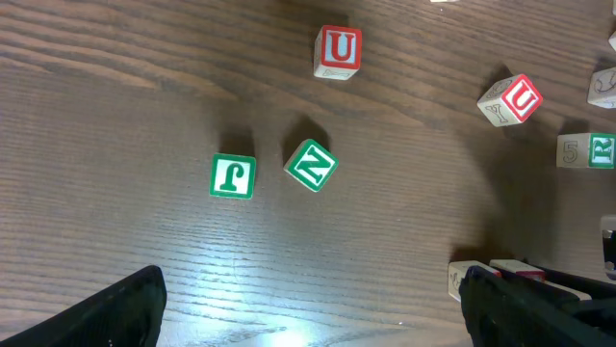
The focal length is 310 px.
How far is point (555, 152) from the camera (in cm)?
29.7
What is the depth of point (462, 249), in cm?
28.6
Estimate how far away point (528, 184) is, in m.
0.29
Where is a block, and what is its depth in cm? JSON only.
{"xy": [507, 104], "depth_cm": 25.4}
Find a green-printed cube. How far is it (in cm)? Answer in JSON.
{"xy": [311, 165], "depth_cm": 22.9}
